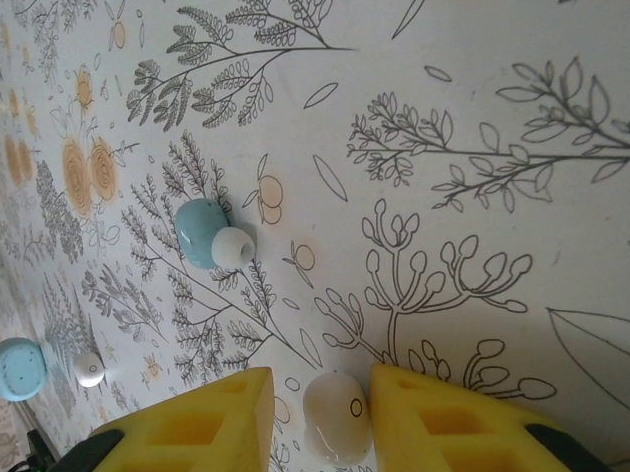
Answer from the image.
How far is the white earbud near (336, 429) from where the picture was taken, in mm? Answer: 88 mm
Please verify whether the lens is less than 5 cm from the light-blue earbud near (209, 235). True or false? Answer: false
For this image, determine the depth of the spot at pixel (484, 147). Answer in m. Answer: 0.067 m
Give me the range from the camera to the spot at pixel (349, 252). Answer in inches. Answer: 3.6 in
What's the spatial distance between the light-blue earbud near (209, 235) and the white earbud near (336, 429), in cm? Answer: 6.1 cm
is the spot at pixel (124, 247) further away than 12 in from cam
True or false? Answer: false
